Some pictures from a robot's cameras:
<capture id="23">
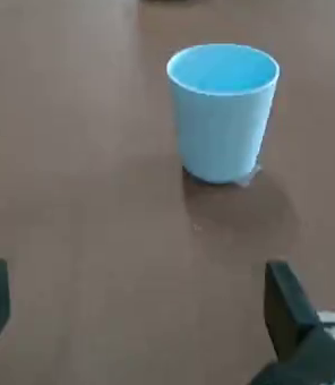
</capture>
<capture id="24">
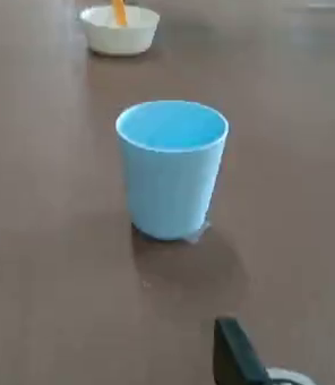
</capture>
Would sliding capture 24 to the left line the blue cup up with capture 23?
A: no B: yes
A
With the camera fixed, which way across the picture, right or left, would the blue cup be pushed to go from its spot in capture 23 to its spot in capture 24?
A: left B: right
A
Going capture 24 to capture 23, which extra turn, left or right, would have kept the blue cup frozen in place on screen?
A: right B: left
A
